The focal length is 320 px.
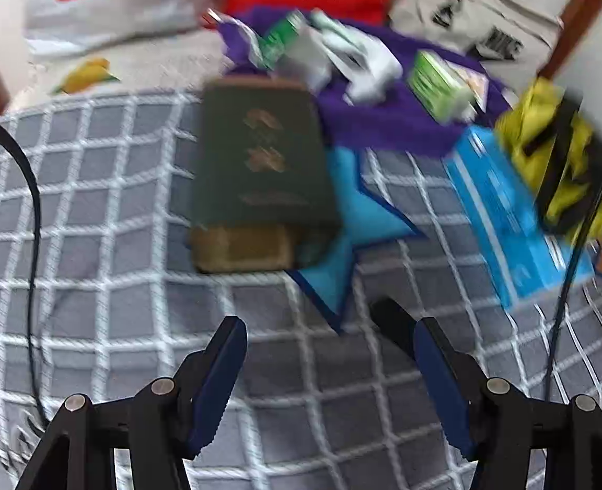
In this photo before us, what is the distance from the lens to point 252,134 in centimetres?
17.2

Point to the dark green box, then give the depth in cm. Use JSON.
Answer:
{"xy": [262, 159], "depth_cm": 16.5}

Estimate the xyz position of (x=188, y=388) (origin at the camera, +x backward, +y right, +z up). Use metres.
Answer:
(-0.074, -0.030, -0.037)

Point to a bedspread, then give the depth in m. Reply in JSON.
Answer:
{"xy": [350, 211], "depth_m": 0.237}

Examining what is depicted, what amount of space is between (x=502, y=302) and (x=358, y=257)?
0.127 meters

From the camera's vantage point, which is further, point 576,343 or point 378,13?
point 378,13

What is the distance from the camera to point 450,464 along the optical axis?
157 mm

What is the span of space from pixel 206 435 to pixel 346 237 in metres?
0.174

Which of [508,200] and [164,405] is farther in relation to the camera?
[508,200]

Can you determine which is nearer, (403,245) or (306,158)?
(306,158)

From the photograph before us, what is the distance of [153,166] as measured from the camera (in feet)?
0.703

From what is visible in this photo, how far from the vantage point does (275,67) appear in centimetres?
26.0

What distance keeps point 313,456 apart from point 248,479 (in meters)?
0.038

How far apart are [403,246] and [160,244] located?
16.9 centimetres

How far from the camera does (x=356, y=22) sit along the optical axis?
342 mm

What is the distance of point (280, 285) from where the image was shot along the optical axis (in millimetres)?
200

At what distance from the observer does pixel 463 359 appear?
0.080m

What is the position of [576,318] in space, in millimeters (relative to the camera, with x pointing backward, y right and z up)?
(-224, 269, -75)

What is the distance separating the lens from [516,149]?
168 mm
